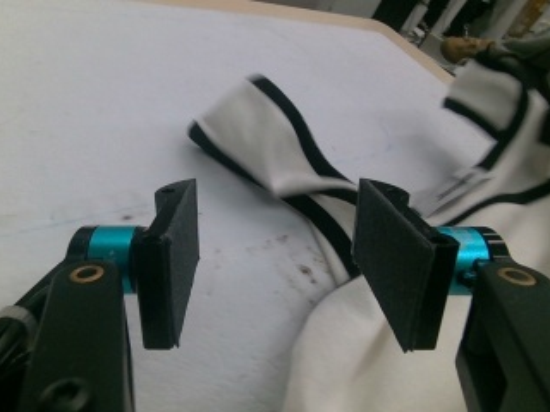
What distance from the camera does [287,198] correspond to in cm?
20.5

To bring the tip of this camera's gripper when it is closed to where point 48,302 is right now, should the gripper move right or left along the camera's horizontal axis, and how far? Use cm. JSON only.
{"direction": "left", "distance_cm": 3.8}

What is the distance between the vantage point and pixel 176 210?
0.289 feet

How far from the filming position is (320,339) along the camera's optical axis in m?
0.15

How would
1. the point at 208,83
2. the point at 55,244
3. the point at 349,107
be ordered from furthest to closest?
the point at 349,107
the point at 208,83
the point at 55,244

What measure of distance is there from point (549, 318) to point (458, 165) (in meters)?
0.29

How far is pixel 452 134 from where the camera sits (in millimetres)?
367

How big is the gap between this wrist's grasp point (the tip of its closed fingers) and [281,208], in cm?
9.0

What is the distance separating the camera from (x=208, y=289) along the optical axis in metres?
0.15

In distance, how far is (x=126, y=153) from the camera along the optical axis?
183 millimetres

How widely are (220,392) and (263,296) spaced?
44mm

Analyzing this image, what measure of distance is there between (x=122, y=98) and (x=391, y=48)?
0.38 meters

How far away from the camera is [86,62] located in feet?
0.72

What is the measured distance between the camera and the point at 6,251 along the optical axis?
128mm

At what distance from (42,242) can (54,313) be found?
0.10 m

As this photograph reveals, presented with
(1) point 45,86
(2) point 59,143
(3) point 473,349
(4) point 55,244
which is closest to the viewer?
(3) point 473,349

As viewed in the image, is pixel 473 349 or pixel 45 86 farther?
pixel 45 86

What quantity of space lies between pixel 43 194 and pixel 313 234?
129mm

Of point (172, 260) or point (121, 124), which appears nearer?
point (172, 260)

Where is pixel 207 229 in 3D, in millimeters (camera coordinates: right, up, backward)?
(-32, -11, -173)

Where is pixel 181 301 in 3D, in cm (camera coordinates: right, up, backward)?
(-2.2, -2.2, -8.6)

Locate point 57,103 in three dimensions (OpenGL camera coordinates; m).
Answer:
(-0.114, 0.054, -0.186)

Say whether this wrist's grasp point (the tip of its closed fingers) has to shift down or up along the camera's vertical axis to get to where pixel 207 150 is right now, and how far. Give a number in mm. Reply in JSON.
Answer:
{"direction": "up", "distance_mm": 33}

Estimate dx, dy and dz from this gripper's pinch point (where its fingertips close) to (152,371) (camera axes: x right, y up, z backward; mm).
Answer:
(-42, -55, -11)

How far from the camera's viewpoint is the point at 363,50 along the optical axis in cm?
43.2

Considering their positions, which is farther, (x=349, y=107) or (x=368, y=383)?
(x=349, y=107)

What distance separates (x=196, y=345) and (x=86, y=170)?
0.311 ft
